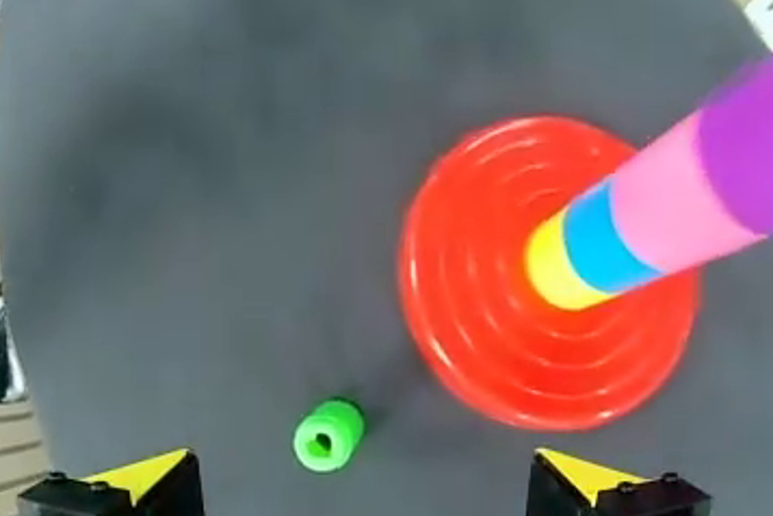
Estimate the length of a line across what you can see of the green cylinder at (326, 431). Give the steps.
Real size ≈ 2.6 cm
Opposite edges: (308, 413), (352, 458)
Size in pixels = √((352 − 308)² + (458 − 413)²) = 63 px
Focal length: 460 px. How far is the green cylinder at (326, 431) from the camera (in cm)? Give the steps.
Distance from the camera = focal length × real size ÷ size in pixels = 460 × 2.6 ÷ 63 = 19.0 cm
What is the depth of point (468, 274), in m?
0.216
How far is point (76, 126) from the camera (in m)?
0.267
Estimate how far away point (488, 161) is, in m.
0.224
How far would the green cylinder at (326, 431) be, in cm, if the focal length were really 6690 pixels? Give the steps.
Distance from the camera = focal length × real size ÷ size in pixels = 6690 × 2.6 ÷ 63 = 276.1 cm
